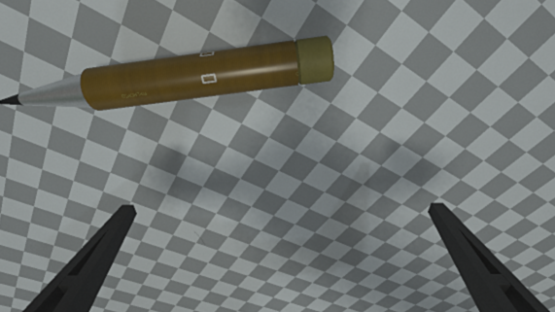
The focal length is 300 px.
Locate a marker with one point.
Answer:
(189,76)

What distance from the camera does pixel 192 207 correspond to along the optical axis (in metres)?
0.164

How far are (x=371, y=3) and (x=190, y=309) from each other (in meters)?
0.230

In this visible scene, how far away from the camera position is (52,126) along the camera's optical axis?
133 mm

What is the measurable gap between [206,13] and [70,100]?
0.061 meters

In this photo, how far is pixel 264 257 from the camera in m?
0.191

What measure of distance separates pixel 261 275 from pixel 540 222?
176mm

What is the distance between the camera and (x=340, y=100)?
0.427 feet

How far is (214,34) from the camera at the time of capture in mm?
113

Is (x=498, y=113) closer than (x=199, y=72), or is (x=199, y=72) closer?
(x=199, y=72)

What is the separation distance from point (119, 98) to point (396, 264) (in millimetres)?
191

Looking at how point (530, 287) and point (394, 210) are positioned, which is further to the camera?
point (530, 287)

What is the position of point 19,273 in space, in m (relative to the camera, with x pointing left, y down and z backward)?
(0.167, 0.076, -0.193)

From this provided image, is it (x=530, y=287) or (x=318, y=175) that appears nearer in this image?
(x=318, y=175)

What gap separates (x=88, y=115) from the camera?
0.427 ft

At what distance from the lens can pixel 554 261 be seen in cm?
20.5

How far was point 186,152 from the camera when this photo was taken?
5.63 inches

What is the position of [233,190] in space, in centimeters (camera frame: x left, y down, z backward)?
(2.3, 1.9, -15.8)
